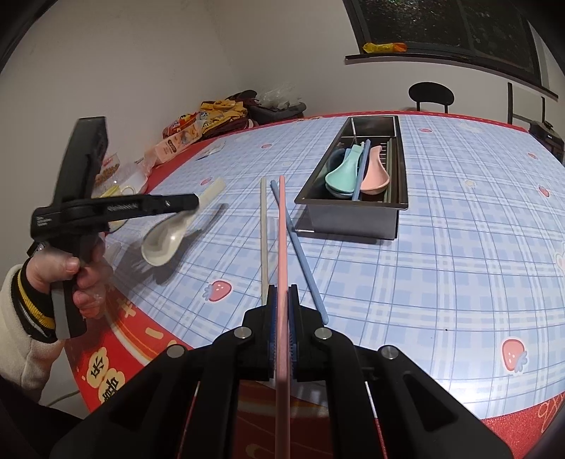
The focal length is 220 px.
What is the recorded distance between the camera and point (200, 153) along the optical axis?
2.107ft

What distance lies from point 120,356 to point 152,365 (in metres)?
0.18

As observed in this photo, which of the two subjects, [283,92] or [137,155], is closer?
[137,155]

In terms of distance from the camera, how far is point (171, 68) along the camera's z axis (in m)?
0.78

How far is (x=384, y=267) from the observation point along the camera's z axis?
6.25 inches

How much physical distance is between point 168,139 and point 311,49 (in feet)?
3.12

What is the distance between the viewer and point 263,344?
0.08 metres

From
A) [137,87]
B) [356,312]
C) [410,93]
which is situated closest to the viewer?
[356,312]

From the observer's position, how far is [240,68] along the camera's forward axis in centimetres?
112.8

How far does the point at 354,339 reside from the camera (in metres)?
0.13

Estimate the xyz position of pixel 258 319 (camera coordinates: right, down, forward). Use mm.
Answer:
(-10, 38, 91)

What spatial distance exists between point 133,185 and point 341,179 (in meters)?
0.53

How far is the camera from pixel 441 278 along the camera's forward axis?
0.13 meters

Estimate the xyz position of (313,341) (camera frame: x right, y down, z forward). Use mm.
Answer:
(12, 41, 76)

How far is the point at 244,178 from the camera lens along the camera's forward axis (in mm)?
364

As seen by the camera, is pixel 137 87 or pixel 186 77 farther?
pixel 186 77

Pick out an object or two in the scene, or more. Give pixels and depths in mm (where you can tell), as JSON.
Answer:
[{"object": "small cup", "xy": [123, 176], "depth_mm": 458}, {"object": "pink chopstick", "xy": [281, 230]}, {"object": "cream chopstick", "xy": [263, 230], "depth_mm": 241}, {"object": "blue chopstick", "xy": [300, 254], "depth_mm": 192}, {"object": "metal utensil tray", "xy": [353, 215], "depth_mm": 176}, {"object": "pink spoon", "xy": [374, 174], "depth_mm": 232}]

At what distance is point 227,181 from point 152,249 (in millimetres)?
225
